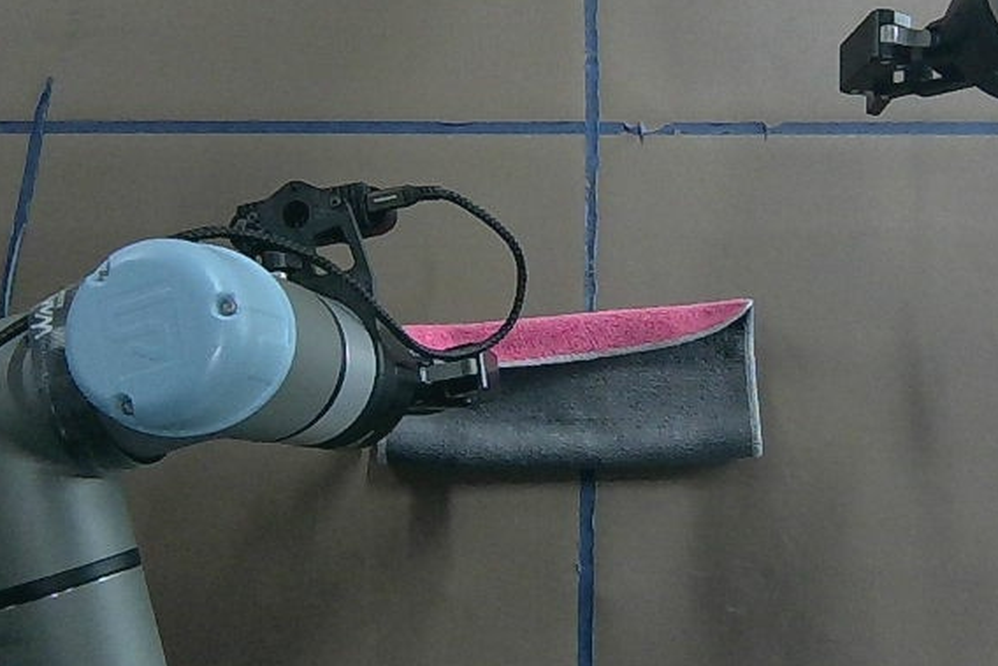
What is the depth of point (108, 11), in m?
0.93
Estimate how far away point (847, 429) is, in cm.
82.0
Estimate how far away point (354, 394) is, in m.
0.59
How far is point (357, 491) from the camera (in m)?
0.80
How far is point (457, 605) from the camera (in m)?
0.78
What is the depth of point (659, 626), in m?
0.77
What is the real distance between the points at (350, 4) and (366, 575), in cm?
42.7
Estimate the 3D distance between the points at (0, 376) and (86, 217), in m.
0.40
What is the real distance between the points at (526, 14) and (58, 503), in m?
0.54
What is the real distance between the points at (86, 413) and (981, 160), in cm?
63.3
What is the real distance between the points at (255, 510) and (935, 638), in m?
0.44
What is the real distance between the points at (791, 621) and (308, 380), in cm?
38.4
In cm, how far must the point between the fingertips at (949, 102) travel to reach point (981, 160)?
18.2
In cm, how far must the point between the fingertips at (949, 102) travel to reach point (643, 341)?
25.0
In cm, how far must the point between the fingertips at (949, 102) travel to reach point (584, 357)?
28.5
